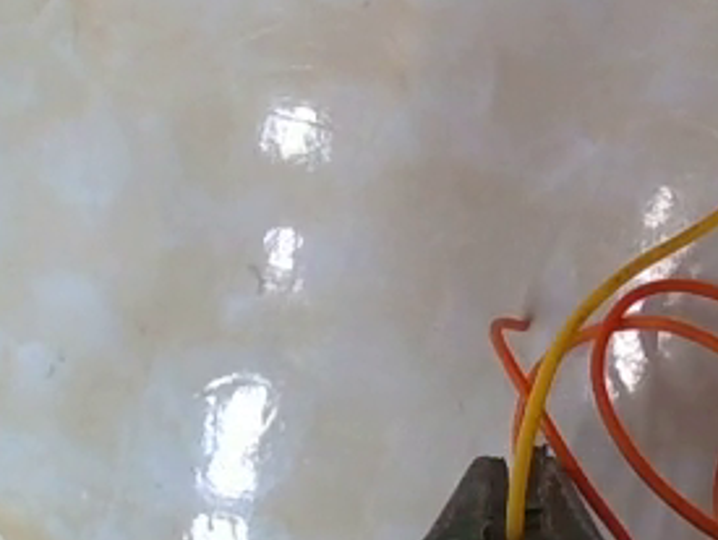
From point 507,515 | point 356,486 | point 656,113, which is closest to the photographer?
point 507,515

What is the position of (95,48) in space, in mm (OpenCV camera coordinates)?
(-45, -39, 195)

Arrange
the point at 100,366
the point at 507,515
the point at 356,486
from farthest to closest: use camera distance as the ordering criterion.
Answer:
the point at 100,366 → the point at 356,486 → the point at 507,515

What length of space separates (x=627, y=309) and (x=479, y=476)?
40mm

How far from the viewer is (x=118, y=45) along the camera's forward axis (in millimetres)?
193

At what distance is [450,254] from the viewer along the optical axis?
0.546ft

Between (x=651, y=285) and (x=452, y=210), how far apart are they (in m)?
0.03

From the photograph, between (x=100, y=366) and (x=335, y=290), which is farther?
(x=100, y=366)

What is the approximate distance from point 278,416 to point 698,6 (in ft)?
0.32

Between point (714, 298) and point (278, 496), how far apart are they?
0.08m

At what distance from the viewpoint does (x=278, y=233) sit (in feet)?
0.59

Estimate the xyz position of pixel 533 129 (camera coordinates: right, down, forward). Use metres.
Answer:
(0.028, -0.022, 0.160)

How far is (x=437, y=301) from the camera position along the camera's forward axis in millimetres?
168

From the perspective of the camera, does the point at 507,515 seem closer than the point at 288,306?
Yes

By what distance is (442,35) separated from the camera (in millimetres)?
167

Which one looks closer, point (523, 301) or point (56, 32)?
point (523, 301)

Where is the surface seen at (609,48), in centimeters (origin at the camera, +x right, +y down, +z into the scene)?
(3.8, -3.4, 15.5)

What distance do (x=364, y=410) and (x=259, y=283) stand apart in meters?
0.03

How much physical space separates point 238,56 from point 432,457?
0.247 ft

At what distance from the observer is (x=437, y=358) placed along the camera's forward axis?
16.8 centimetres

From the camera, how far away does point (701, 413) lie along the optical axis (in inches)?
5.88

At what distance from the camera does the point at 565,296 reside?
158mm

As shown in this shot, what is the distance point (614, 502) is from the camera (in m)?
0.15
